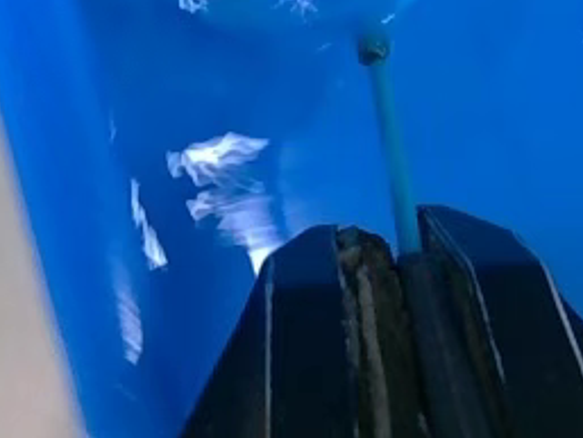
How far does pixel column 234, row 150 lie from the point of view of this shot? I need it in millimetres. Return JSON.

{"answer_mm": 152}

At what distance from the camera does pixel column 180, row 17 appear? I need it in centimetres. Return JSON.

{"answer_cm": 15.5}

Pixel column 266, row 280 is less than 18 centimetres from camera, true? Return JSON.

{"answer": true}

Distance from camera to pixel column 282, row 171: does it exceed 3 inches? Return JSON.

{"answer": true}

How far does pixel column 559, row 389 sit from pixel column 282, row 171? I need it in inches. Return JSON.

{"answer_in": 3.7}

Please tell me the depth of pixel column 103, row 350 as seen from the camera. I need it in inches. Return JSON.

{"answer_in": 3.8}

